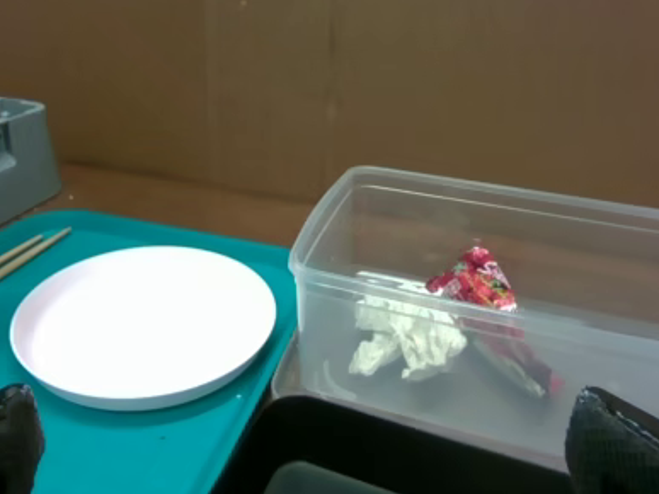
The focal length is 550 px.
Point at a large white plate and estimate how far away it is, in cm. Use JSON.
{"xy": [145, 324], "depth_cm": 41.5}
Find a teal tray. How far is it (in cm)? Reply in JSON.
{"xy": [130, 467], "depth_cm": 30.4}
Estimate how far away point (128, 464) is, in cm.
30.5
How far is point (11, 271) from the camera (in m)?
0.47
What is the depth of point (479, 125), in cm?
56.5
